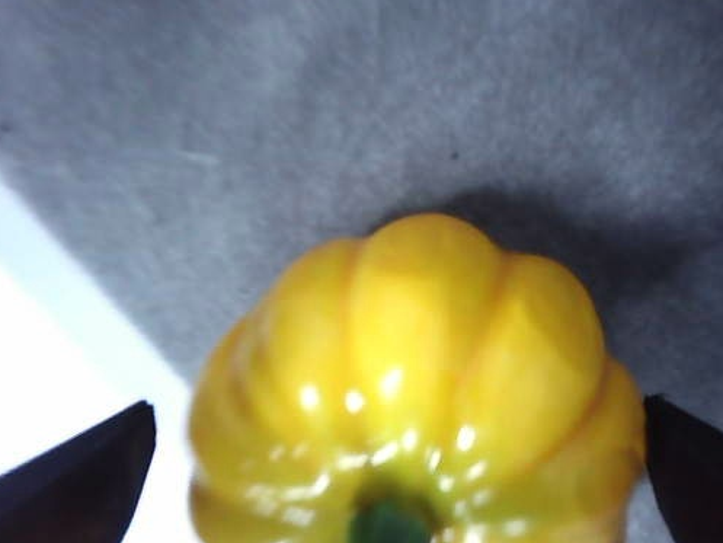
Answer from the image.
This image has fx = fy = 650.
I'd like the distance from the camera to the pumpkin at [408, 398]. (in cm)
9.4 centimetres.

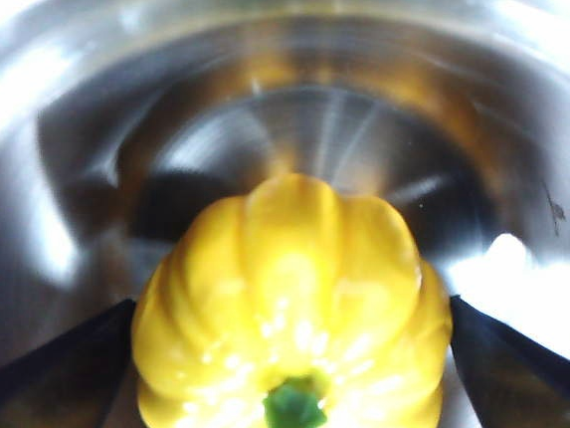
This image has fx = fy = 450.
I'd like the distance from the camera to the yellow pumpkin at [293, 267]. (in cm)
8.8 centimetres.

